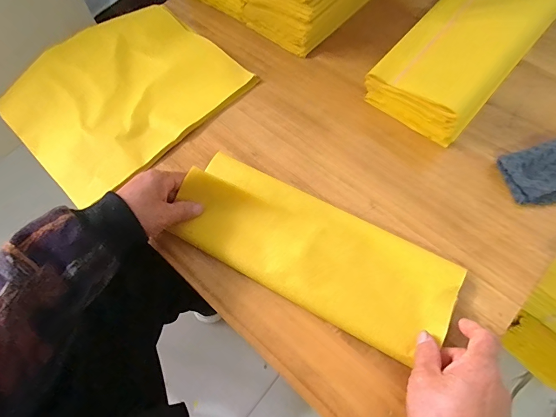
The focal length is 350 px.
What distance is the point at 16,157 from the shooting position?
0.967 meters

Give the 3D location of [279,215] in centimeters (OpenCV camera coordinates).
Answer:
(0.1, 0.8, 41.1)

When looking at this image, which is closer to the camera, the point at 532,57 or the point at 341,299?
the point at 341,299

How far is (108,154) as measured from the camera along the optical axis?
45.9cm

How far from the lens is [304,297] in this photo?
372 millimetres

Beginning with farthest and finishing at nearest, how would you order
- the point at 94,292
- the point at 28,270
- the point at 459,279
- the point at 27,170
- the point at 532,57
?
the point at 27,170, the point at 532,57, the point at 459,279, the point at 94,292, the point at 28,270

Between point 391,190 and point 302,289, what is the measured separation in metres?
0.169

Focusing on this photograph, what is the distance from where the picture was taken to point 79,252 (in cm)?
31.4

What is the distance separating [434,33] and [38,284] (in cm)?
52.5

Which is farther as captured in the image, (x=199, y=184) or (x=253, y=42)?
(x=253, y=42)

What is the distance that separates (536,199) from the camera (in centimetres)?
41.7

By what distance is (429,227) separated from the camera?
418 mm

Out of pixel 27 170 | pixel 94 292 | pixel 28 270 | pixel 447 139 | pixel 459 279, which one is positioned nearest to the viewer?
pixel 28 270

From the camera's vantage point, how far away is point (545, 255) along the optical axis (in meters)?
0.399

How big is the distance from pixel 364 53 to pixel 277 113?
176 millimetres

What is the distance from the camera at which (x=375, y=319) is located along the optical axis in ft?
1.187

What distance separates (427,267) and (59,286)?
1.194 feet

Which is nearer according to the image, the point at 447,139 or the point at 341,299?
the point at 341,299

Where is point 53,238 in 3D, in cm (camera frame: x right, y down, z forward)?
(-19.7, 2.7, 30.2)

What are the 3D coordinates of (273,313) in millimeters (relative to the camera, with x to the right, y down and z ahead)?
(-6, 112, 375)

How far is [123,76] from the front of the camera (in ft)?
1.691

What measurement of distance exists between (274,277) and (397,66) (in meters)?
0.296

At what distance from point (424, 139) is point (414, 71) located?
8.7 centimetres
